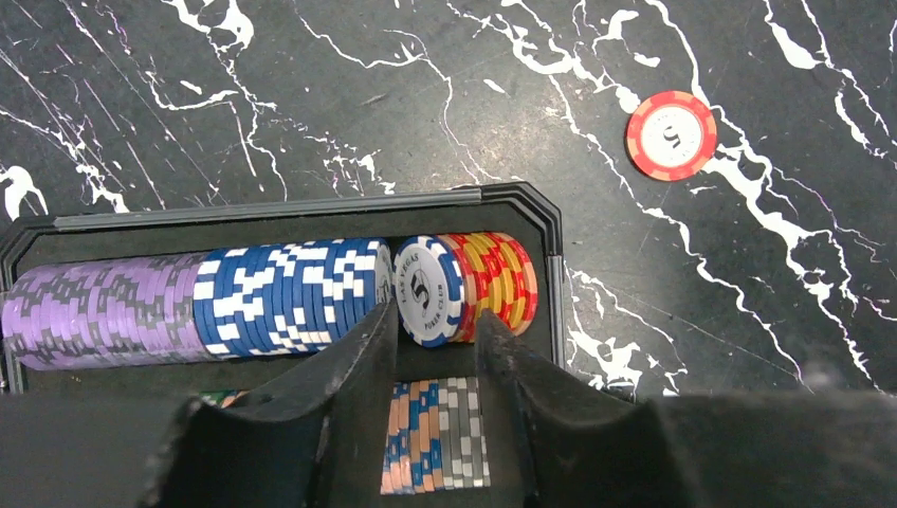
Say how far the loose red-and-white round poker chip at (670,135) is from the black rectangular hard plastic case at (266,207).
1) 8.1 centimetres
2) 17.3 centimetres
2
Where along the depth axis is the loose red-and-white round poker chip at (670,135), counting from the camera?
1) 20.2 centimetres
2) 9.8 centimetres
1
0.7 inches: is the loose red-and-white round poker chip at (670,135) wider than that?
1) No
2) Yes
2
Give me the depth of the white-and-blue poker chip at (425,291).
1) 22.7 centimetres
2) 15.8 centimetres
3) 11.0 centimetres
2
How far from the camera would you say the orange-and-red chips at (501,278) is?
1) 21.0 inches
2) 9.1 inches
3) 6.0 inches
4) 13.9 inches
3
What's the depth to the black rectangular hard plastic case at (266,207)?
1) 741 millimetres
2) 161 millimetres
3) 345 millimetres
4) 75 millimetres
2
